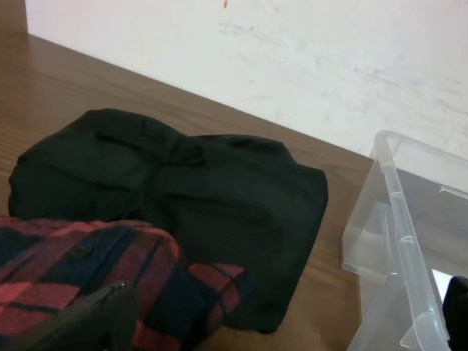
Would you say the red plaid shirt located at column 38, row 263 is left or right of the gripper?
Left

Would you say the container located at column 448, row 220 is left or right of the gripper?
Right

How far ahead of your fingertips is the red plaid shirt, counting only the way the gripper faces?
Approx. 6.2 centimeters

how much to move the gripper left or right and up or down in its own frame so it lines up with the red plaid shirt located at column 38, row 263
Left 12.9 centimeters and down 4.2 centimeters

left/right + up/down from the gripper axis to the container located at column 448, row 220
Right 20.5 centimeters and down 14.8 centimeters

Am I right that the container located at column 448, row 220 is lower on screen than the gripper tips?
No

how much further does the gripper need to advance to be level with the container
Approx. 26.7 centimeters

